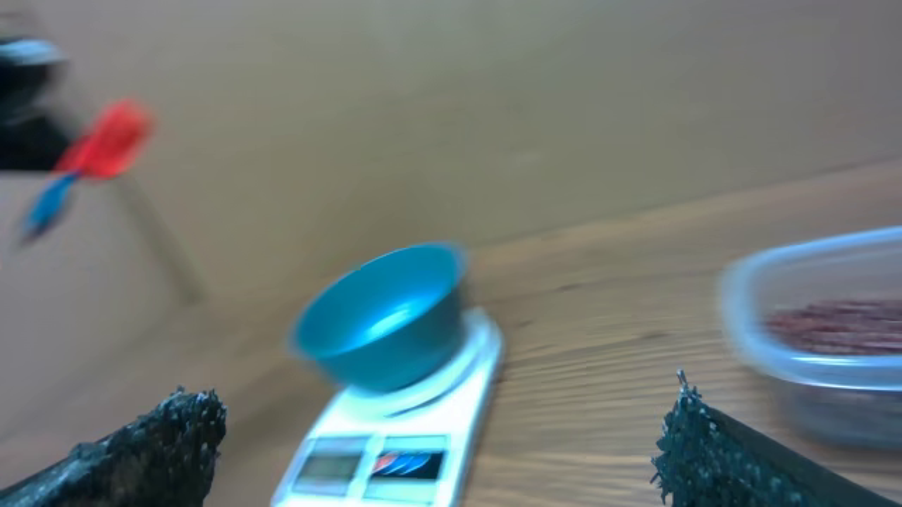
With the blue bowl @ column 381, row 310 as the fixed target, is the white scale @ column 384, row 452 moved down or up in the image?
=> up
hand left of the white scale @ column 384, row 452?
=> no
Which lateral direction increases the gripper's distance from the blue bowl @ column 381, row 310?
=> right
